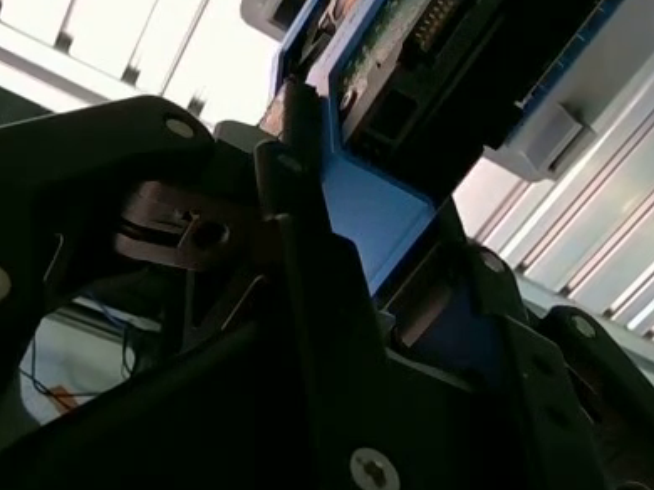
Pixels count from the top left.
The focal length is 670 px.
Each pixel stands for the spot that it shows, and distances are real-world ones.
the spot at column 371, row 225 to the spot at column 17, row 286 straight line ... 74 mm
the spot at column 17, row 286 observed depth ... 70 mm
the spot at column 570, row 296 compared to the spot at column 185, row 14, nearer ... the spot at column 185, row 14
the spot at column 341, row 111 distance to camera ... 138 mm
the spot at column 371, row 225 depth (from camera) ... 130 mm
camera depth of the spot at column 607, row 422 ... 109 mm
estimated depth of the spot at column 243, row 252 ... 110 mm
